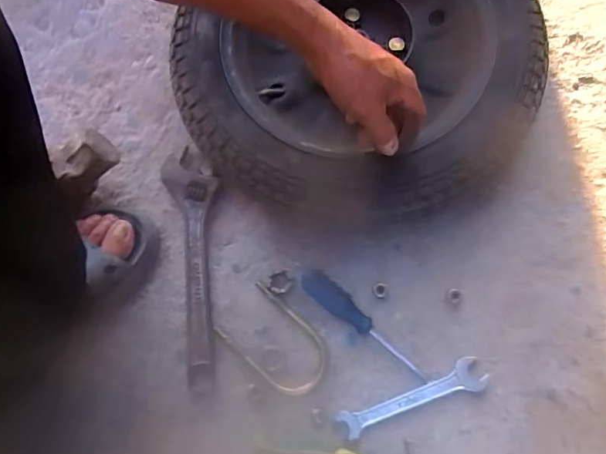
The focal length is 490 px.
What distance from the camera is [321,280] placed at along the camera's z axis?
565mm

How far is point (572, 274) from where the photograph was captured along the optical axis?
556mm

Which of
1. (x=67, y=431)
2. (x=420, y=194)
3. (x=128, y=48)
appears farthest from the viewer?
(x=128, y=48)

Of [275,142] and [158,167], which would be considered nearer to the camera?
[275,142]

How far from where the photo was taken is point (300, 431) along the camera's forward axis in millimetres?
536

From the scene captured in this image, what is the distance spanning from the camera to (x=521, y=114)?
533mm

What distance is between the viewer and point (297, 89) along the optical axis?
603 mm

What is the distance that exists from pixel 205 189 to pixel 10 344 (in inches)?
11.16

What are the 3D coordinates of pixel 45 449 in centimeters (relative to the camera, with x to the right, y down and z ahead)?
(-29.0, 25.2, 57.7)

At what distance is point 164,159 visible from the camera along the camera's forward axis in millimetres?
642

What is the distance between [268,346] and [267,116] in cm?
27.0

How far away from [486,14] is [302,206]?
33.2cm

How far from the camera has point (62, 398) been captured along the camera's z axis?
59.3 centimetres

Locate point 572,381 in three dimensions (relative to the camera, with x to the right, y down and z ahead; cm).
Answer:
(30.3, 17.4, 53.2)

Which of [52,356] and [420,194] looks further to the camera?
[52,356]

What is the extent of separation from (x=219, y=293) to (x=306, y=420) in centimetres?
17.6

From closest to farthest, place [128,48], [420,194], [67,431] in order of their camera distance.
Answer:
1. [420,194]
2. [67,431]
3. [128,48]

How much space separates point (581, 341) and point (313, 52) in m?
0.437

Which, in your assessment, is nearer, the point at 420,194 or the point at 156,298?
the point at 420,194

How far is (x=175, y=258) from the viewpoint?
60.5cm

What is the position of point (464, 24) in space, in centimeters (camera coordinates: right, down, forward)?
(20.5, -25.8, 60.3)

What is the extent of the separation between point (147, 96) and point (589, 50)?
599 millimetres

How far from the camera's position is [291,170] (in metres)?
0.534
